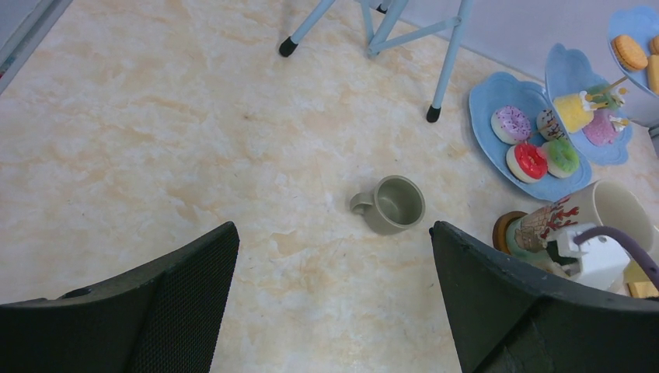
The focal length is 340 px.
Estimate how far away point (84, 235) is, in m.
0.319
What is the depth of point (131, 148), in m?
0.366
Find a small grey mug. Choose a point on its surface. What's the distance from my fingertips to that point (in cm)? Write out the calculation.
Where the fingertips would meet: at (335, 230), depth ≈ 14.9 cm
Small grey mug: at (392, 203), depth ≈ 43.9 cm
Forward = object depth - fingertip depth = 43.9 - 14.9 = 29.0 cm
Right of the fingertips ≈ 7.5 cm
Down from the fingertips ≈ 0.3 cm
Straight-line distance = sqrt(forward^2 + right^2 + down^2) = sqrt(29.0^2 + 7.5^2 + 0.3^2) = 30.0 cm
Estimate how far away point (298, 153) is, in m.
0.435
